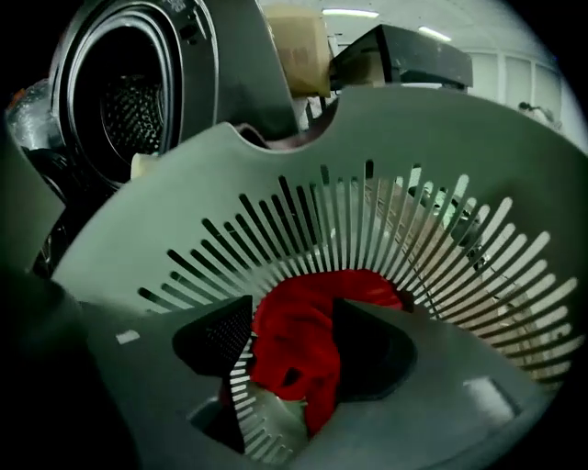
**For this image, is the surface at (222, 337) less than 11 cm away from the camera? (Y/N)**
Y

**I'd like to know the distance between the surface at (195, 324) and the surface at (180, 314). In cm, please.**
Around 1.3 cm.

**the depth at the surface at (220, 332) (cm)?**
Looks like 5.2 cm.

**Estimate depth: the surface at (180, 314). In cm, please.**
The surface at (180, 314) sits about 4.8 cm away.

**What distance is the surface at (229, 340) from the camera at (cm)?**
About 5.8 cm.

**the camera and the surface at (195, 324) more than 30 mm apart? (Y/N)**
Y

